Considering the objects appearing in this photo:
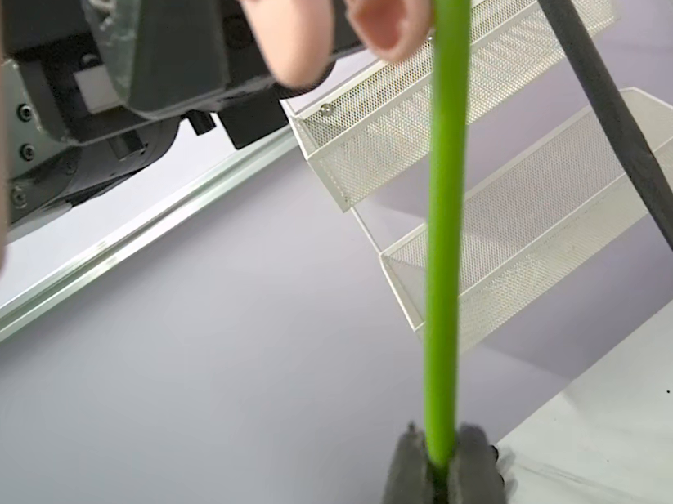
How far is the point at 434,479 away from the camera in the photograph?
8.8 centimetres

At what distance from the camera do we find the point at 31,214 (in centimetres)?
24.4

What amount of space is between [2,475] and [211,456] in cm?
20.7

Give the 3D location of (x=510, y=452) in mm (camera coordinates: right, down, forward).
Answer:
(189, 193, 600)

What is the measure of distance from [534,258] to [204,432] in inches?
16.19

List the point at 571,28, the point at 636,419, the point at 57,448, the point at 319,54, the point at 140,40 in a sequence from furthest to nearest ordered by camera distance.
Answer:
the point at 57,448 > the point at 636,419 > the point at 571,28 > the point at 140,40 > the point at 319,54

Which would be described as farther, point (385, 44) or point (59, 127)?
point (59, 127)

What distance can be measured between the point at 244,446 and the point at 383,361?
0.17m

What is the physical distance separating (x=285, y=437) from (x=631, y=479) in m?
0.37

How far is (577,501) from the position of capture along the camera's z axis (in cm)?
48.4

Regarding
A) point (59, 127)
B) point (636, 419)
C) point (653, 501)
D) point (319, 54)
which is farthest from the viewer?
point (636, 419)

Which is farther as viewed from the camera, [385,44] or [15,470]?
[15,470]

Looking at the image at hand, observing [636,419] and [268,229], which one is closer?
[636,419]

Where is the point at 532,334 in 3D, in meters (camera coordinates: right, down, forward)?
(0.241, 0.092, 0.659)

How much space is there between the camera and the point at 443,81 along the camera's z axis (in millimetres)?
66

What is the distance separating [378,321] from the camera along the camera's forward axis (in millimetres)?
659

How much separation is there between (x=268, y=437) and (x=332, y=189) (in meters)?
0.32

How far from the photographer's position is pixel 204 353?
0.67 metres

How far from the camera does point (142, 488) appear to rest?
697mm

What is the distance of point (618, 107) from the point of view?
301 millimetres

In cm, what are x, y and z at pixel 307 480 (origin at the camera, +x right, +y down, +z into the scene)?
(-2.3, 23.5, 69.5)

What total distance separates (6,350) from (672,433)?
2.156 feet

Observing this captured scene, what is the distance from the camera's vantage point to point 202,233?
642mm
